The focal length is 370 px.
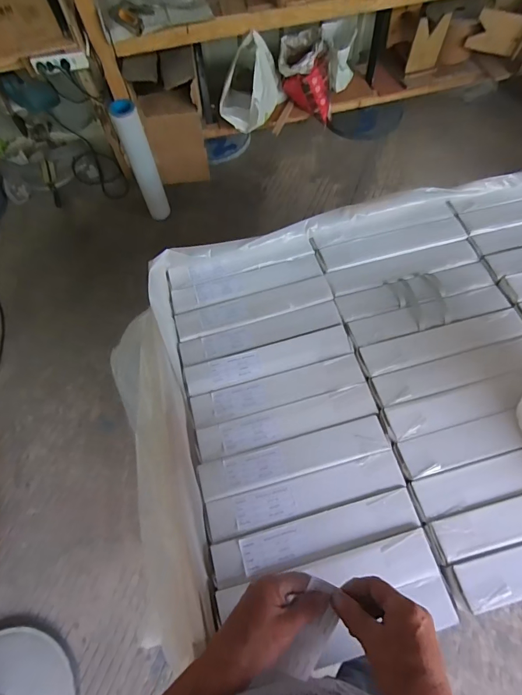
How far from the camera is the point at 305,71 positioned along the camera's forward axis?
174.1 centimetres

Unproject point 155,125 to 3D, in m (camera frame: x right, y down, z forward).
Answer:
(-0.508, -1.068, 1.777)

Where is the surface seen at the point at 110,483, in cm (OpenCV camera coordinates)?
(-55.3, 50.0, 135.8)

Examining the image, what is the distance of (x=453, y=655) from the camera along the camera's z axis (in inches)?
43.31

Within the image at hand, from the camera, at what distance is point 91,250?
1.85m

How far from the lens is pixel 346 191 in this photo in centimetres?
192.5

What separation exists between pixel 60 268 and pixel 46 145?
84.2cm

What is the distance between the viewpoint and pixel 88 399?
1509 millimetres

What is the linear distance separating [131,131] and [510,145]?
202.1 centimetres

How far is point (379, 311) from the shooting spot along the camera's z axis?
72.6cm

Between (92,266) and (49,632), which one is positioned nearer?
(49,632)

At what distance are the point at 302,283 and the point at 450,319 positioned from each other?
0.29 m

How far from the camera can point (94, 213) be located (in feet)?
6.40

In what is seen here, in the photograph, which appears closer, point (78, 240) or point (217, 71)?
point (78, 240)

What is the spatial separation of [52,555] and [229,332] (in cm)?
118.3

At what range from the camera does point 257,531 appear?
1.842 feet

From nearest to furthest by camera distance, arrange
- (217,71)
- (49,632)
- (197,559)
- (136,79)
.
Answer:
(197,559), (49,632), (136,79), (217,71)

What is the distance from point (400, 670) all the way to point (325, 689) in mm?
123

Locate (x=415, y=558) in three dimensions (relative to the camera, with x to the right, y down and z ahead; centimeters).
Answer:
(21.8, 29.8, 52.2)

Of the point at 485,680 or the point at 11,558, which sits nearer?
the point at 485,680

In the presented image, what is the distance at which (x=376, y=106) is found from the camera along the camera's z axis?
82.17 inches

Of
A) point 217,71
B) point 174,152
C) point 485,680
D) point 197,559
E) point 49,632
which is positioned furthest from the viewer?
point 217,71

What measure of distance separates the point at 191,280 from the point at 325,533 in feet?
1.74
